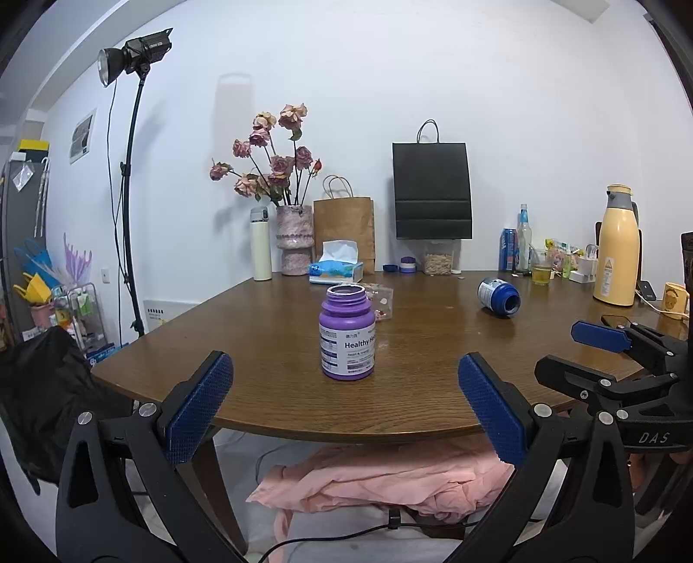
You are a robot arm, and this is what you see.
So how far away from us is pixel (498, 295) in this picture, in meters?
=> Somewhere near 0.433 m.
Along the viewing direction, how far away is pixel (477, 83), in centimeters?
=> 78.7 cm.
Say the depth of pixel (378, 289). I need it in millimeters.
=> 456 mm.
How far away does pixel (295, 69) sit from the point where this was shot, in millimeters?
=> I'd say 852 mm.
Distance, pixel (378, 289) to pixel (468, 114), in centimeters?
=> Around 86.6 cm, point to point.
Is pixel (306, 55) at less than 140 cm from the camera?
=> Yes
